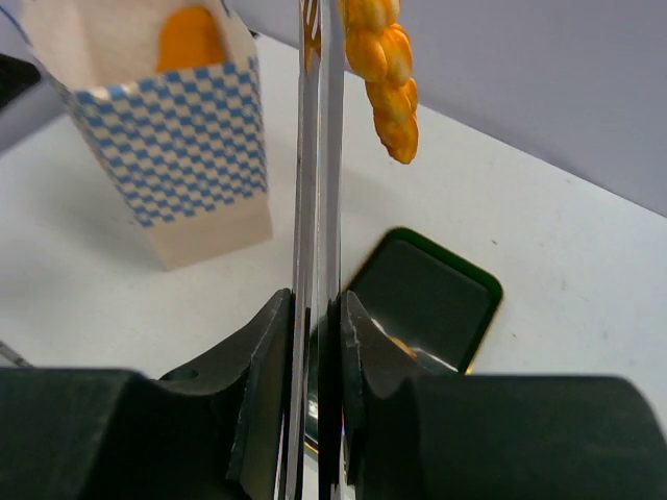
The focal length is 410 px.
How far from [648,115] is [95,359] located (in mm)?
809

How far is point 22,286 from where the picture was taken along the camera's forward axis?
51.6cm

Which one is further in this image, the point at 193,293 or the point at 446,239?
the point at 446,239

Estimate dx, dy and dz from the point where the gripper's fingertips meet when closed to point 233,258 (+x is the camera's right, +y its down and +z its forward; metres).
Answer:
(-0.130, -0.013, 0.410)

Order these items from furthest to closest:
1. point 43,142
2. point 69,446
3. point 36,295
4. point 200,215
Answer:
point 43,142, point 36,295, point 200,215, point 69,446

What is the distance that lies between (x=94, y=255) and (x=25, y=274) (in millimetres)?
85

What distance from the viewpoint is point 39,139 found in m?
0.647

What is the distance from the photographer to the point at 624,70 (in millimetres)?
555

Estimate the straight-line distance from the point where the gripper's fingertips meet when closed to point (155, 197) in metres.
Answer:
0.340

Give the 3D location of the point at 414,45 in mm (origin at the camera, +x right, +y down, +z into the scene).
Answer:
(137, -359, 690)

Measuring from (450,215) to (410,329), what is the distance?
0.681 ft

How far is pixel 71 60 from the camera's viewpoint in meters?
0.444

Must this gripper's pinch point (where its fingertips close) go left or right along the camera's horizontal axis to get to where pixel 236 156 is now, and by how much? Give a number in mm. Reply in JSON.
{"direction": "left", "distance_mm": 96}

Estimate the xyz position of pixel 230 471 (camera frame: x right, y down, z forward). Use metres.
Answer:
(-0.016, 0.033, 0.062)

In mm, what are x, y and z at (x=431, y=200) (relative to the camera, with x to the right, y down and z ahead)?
(154, -87, 641)

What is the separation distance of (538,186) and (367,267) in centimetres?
34.1

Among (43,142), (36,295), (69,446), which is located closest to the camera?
(69,446)

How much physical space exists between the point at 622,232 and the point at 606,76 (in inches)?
9.37

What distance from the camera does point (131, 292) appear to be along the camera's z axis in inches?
20.59

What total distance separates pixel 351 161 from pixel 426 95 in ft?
0.705

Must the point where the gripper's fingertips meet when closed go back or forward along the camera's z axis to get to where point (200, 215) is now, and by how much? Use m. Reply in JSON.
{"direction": "forward", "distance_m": 0.325}

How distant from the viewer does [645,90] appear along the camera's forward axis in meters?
0.560

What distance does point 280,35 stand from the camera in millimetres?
834

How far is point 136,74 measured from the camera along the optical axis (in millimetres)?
570

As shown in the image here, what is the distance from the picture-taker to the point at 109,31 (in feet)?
1.713

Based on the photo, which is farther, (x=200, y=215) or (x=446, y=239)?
(x=446, y=239)

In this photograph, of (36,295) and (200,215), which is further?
(36,295)
